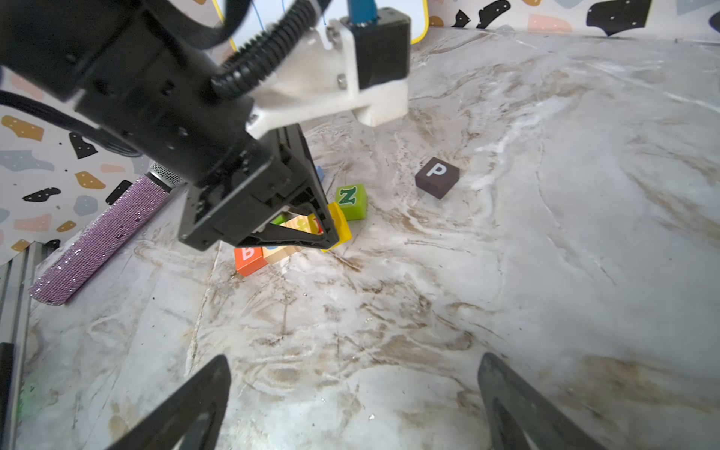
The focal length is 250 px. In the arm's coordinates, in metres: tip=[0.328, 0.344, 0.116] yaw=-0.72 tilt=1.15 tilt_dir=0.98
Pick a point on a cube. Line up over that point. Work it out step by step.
Cube: at (248, 255)
Spot straight below the gripper: (397, 396)
Gap right in the image ≈ -0.135 m
Gap up in the image ≈ 0.113 m
Image right, in the arm's axes = (cos(yaw), sin(yaw)) = (cos(-0.72), sin(-0.72)) = (0.752, -0.659)
Image up, in the arm's axes = (-sin(yaw), cos(yaw)) = (0.659, 0.752)
Move = gap right × image right + gap up × image up = -0.135 × (0.752, -0.659) + 0.113 × (0.659, 0.752) = (-0.027, 0.174) m
Target = tip + move = (0.328, 0.344) + (-0.027, 0.174) = (0.301, 0.518) m
Length of the move = √((-0.027)² + 0.174²) = 0.176 m
Lined up already (within 0.02 m)? 0.176 ≥ 0.02, so no
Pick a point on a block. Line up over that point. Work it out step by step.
Block: at (438, 175)
Spot straight below the gripper: (397, 396)
Gap right in the image ≈ 0.059 m
Gap up in the image ≈ 0.159 m
Image right, in the arm's axes = (cos(yaw), sin(yaw)) = (cos(-0.72), sin(-0.72)) = (0.752, -0.659)
Image up, in the arm's axes = (-sin(yaw), cos(yaw)) = (0.659, 0.752)
Move = gap right × image right + gap up × image up = 0.059 × (0.752, -0.659) + 0.159 × (0.659, 0.752) = (0.149, 0.081) m
Target = tip + move = (0.328, 0.344) + (0.149, 0.081) = (0.477, 0.425) m
Length of the move = √(0.149² + 0.081²) = 0.170 m
Lined up already (within 0.02 m)? 0.170 ≥ 0.02, so no
